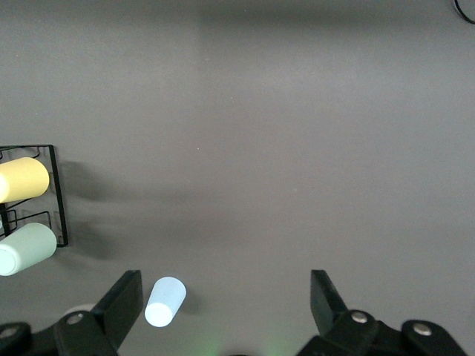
Is the width of the blue cup above 4 inches? Answer: Nope
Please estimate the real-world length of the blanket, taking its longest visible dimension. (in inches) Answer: I can't find the blanket in this picture.
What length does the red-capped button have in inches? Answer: This image doesn't seem to have a red-capped button in it.
